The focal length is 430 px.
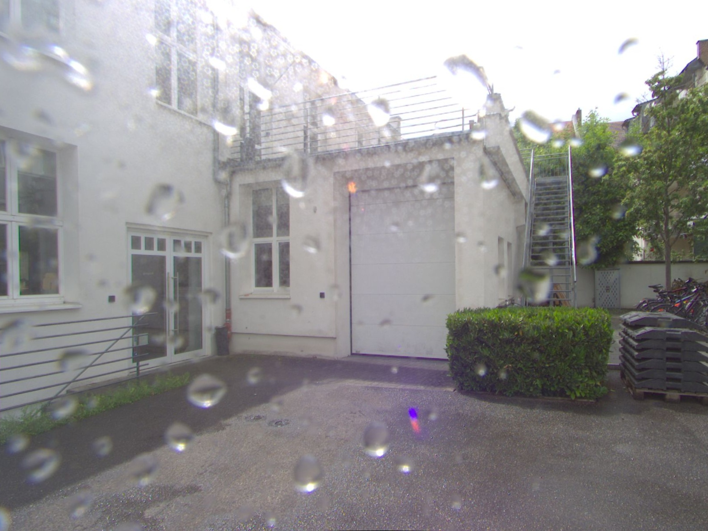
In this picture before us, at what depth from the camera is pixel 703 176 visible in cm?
1041

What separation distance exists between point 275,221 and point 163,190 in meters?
3.61

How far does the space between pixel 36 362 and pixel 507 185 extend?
32.2ft

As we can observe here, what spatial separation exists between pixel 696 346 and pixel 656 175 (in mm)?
8938

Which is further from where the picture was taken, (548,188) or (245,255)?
(548,188)

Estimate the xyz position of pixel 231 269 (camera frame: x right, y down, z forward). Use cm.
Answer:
(-275, 8, 988)

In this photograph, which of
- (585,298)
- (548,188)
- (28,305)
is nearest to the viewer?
(28,305)

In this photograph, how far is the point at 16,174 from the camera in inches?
263

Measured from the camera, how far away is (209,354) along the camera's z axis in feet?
31.3

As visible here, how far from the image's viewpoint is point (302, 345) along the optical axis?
9075 millimetres

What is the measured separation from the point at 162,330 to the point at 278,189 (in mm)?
4297

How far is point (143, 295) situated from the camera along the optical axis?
11.2m

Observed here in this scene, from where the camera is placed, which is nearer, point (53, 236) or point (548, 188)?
point (53, 236)

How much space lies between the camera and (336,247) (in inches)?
347

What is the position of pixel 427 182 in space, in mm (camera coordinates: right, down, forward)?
(1455, -1570, 8542)

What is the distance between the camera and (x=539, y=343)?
524 cm

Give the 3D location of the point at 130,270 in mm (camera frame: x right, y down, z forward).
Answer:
(-3992, 80, 7985)

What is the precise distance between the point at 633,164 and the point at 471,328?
30.8 feet

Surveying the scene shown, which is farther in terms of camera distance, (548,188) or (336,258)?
(548,188)

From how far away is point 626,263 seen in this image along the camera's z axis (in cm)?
1608

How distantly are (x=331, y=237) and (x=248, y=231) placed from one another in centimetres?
232

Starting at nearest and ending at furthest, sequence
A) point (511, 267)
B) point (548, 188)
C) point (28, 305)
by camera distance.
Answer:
point (28, 305), point (511, 267), point (548, 188)

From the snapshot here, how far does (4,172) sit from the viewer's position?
714 centimetres
